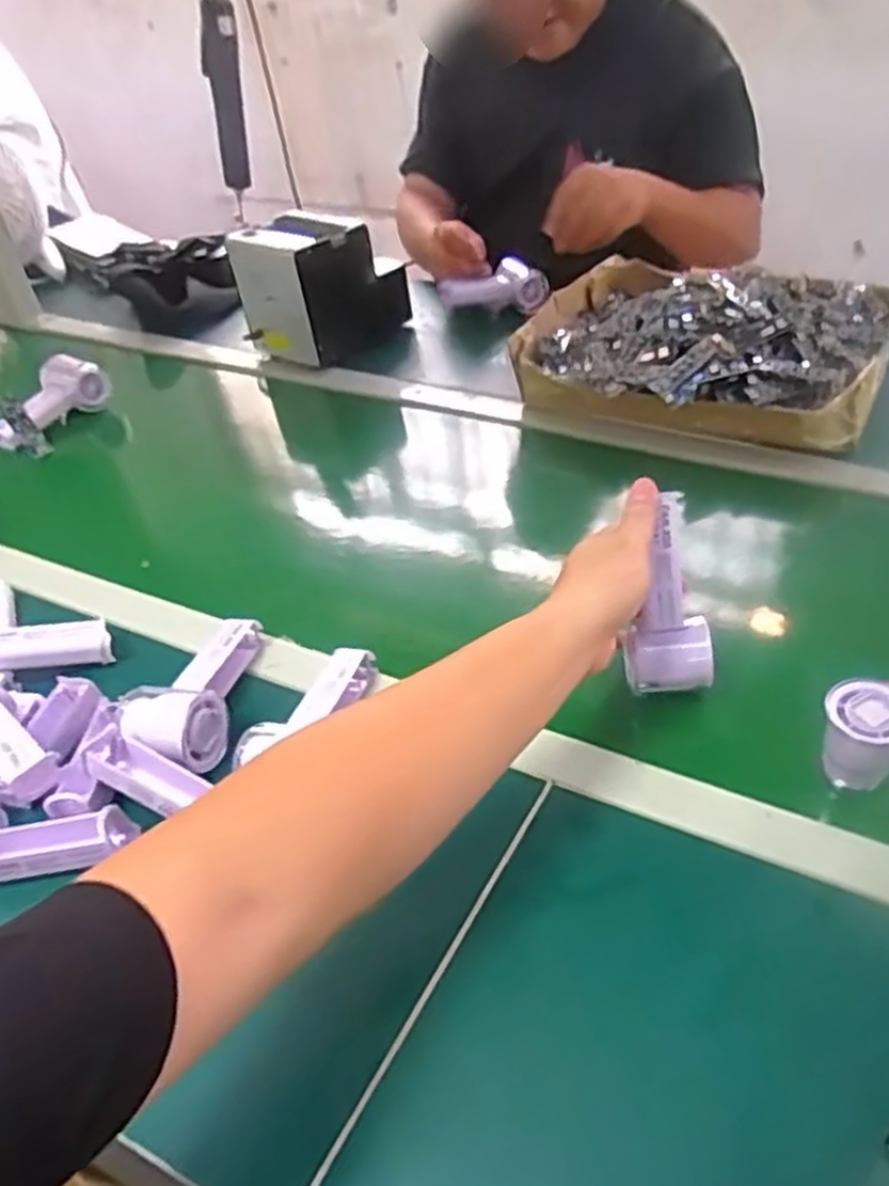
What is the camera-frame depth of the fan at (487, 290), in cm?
113.6
